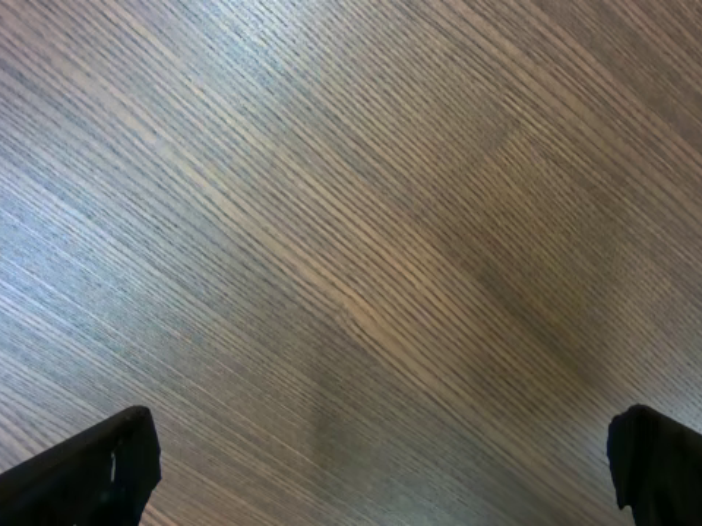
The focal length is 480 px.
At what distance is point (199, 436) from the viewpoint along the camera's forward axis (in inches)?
8.08

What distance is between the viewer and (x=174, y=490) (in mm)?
213

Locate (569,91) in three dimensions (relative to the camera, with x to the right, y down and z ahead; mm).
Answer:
(77, -60, 160)

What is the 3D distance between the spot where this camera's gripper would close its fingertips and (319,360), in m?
0.10

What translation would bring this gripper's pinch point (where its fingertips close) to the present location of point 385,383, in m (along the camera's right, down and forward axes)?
(0.007, 0.015, 0.098)

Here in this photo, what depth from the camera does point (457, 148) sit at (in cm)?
16.8

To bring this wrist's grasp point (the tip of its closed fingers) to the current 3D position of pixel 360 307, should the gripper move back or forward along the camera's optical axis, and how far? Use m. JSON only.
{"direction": "forward", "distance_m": 0.091}

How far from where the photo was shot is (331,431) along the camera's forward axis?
0.656 feet

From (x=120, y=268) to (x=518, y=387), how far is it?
0.537ft

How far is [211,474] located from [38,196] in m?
0.13

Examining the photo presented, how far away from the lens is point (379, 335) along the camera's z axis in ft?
0.61

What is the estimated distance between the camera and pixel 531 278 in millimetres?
177

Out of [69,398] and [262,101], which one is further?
[69,398]

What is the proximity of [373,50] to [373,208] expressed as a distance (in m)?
0.05

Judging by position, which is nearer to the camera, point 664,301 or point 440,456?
point 664,301

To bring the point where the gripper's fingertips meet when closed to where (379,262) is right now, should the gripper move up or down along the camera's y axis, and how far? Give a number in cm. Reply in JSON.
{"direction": "up", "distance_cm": 3.4}

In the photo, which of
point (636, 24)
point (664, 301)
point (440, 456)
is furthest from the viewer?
point (440, 456)

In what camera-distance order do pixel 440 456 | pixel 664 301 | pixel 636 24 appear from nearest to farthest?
pixel 636 24 → pixel 664 301 → pixel 440 456

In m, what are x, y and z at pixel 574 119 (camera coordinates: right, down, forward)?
(0.079, -0.051, 0.162)

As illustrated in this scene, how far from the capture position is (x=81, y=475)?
0.08 metres

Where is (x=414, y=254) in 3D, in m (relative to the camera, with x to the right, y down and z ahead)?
(0.024, -0.003, 0.179)

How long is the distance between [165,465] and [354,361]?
0.312ft

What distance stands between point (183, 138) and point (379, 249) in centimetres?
8.1

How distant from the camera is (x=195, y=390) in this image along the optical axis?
0.656 ft

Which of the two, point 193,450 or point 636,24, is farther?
point 193,450

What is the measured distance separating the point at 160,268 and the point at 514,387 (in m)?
0.15

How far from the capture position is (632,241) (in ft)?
0.56
